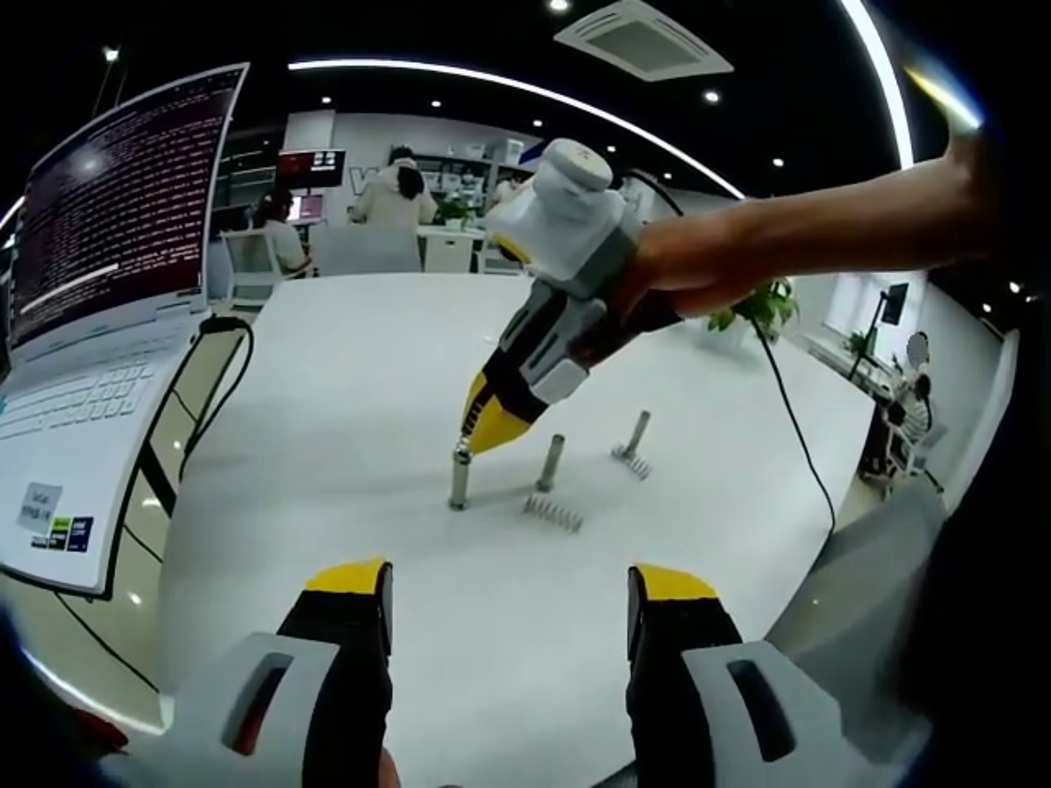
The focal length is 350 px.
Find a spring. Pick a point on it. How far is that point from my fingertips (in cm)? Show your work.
Where the fingertips would meet: at (526, 572), depth ≈ 11.6 cm
Spring: at (537, 504), depth ≈ 29.8 cm
Ahead = object depth - fingertip depth = 29.8 - 11.6 = 18.2 cm
Right of the fingertips ≈ 1.5 cm
Down from the fingertips ≈ 2.5 cm
Straight-line distance = √(ahead² + right² + down²) = √(18.2² + 1.5² + 2.5²) = 18.4 cm
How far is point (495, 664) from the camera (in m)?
0.175
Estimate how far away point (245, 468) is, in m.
0.260
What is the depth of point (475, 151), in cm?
450.6
